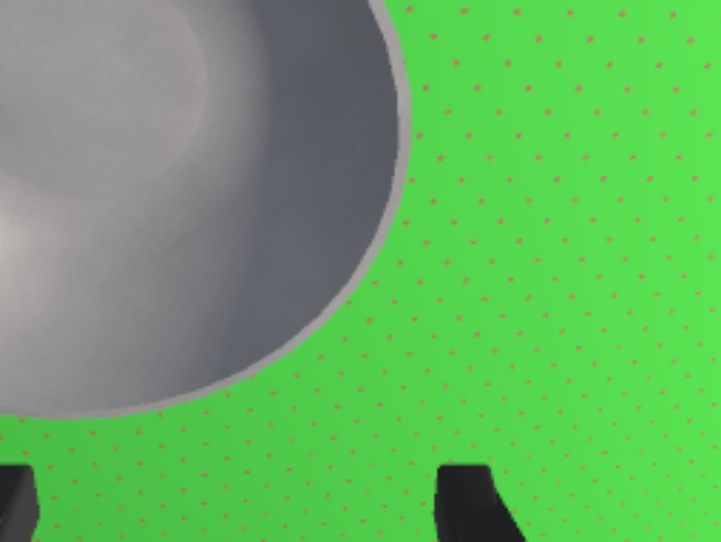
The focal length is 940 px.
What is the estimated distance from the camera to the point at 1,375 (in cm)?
24.4

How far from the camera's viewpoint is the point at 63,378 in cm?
25.0

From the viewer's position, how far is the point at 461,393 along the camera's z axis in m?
0.329

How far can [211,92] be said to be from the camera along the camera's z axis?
0.242 m

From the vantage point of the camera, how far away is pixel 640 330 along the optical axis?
0.326 meters

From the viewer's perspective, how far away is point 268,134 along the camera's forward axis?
0.246 m

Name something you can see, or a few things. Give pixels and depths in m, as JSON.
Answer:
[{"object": "bowl", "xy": [41, 100], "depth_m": 0.235}]
